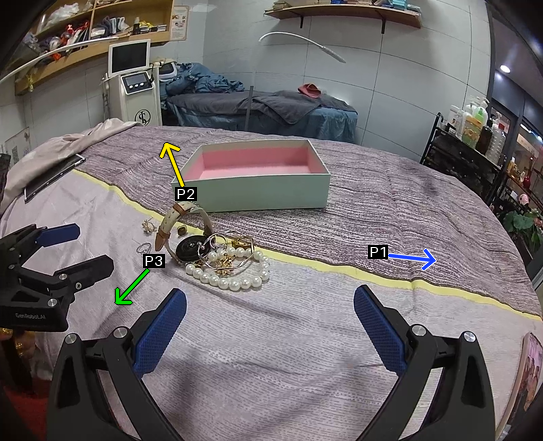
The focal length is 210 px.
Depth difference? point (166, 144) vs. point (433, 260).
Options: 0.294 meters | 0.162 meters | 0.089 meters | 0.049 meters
0.294 meters
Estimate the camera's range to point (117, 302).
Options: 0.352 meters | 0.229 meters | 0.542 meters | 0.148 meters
0.148 meters
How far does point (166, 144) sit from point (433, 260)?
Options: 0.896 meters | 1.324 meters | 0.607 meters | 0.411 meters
0.607 meters
